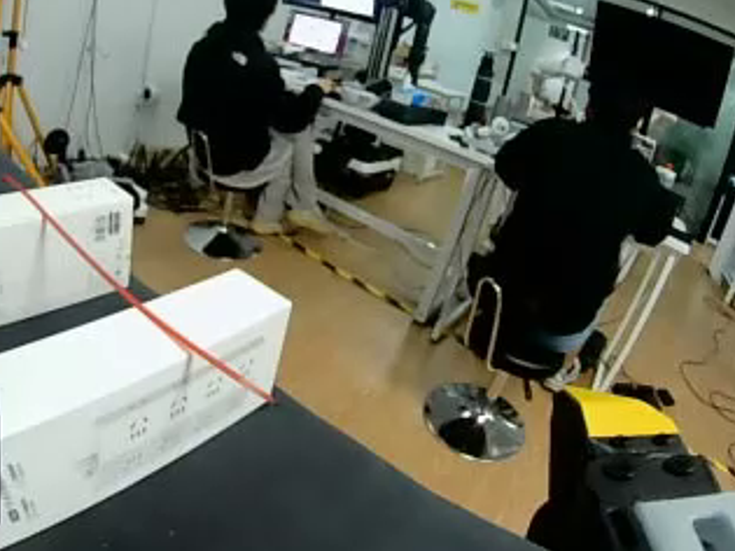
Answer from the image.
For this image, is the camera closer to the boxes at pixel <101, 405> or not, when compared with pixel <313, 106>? yes
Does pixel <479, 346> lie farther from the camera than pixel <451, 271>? no
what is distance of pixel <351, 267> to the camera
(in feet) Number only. 8
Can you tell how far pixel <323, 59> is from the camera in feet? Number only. 8
